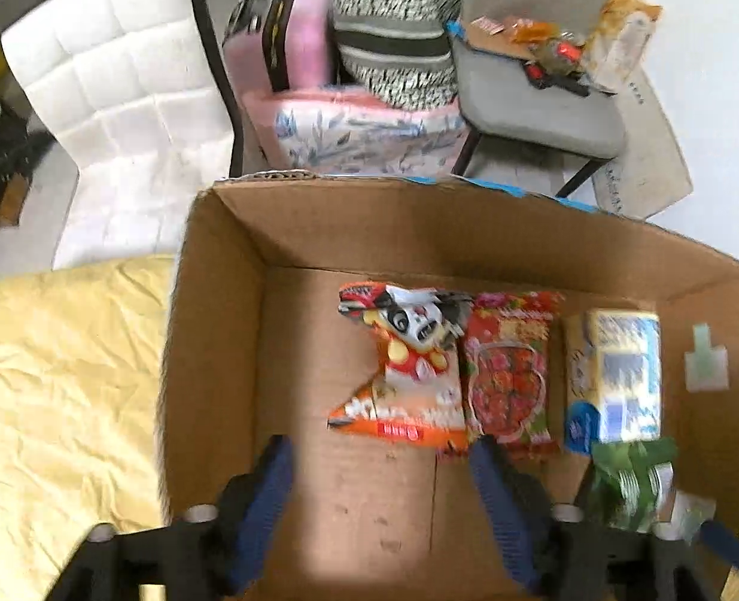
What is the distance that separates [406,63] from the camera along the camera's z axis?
564 millimetres

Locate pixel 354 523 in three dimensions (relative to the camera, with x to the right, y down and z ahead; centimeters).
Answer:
(-0.9, 12.7, 18.4)

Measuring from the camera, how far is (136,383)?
0.199m

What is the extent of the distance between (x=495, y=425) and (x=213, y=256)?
0.524ft

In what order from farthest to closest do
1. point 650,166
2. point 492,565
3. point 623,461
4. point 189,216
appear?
point 650,166, point 492,565, point 623,461, point 189,216

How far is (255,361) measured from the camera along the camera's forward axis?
19.5 centimetres

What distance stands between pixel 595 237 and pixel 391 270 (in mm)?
111

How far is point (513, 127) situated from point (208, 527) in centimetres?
69.6

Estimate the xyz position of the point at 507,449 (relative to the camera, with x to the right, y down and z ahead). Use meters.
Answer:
(0.074, 0.079, 0.176)

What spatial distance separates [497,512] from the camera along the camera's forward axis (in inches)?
3.08

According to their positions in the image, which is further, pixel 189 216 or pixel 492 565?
pixel 492 565

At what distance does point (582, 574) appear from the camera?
0.046 metres

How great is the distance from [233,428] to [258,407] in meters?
0.035

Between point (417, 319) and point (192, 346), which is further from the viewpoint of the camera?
point (417, 319)

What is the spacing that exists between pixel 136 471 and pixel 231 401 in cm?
11.0

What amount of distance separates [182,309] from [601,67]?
859 mm

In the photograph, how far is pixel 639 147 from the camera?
1.803 ft

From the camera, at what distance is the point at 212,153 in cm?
52.9

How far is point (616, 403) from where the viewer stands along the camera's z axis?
0.163 m

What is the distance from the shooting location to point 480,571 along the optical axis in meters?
0.178

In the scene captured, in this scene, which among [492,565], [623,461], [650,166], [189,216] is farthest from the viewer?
[650,166]

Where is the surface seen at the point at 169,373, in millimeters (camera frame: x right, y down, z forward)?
(-68, 23, 110)
